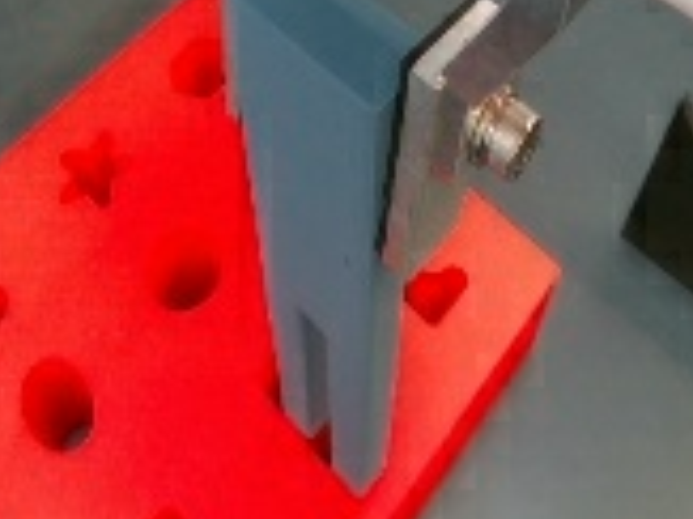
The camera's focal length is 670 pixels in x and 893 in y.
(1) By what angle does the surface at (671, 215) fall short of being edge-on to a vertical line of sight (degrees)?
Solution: 1 degree
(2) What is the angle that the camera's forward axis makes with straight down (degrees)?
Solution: 35 degrees
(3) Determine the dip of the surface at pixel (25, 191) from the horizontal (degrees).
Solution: 1 degree
